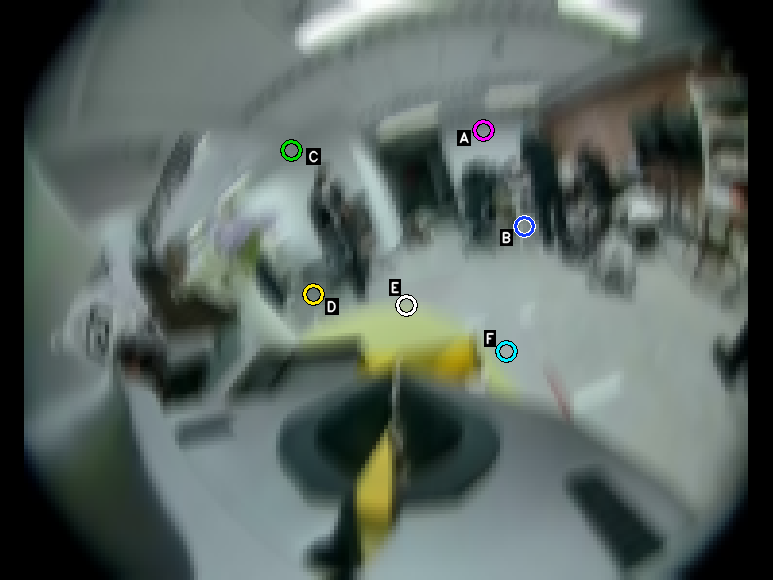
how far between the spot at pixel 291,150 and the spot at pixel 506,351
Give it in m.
approx 4.36 m
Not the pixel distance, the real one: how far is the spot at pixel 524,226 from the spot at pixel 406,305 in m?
About 2.64 m.
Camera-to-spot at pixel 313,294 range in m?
2.67 m from the camera.
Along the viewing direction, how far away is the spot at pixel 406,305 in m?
Depth: 1.90 m.
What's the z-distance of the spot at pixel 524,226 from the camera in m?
I'd estimate 2.55 m.
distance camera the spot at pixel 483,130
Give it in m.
It's roughly 3.27 m from the lens.
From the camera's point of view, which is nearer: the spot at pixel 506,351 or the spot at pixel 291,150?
The spot at pixel 506,351 is the nearer one.
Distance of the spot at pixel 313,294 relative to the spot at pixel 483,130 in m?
About 5.54 m.
